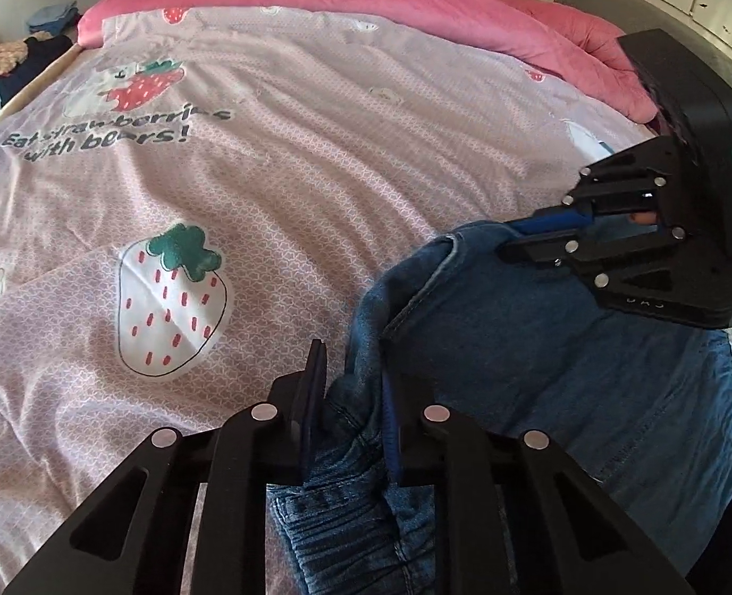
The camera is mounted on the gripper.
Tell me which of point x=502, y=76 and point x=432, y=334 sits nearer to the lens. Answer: point x=432, y=334
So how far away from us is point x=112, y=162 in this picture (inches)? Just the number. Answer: 6.3
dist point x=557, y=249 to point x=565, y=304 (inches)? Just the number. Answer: 1.3
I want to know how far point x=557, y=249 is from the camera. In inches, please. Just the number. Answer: 6.1
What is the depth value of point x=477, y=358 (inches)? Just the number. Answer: 5.5
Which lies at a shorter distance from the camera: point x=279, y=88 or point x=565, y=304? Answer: point x=565, y=304
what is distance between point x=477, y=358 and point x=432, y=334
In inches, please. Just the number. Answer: 1.0
